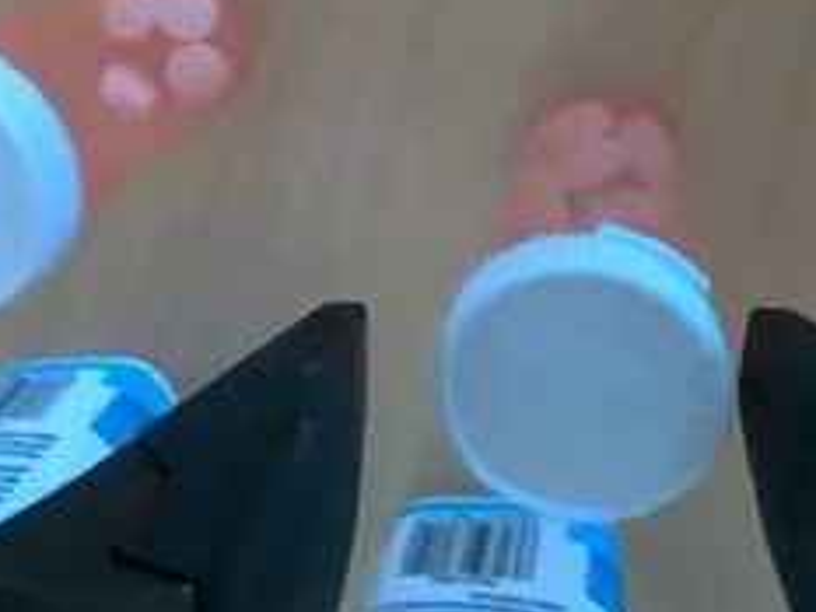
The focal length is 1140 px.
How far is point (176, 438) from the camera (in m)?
0.073
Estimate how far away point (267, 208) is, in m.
0.171
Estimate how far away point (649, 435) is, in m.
0.104
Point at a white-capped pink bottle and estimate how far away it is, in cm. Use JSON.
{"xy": [583, 368], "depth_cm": 10.3}
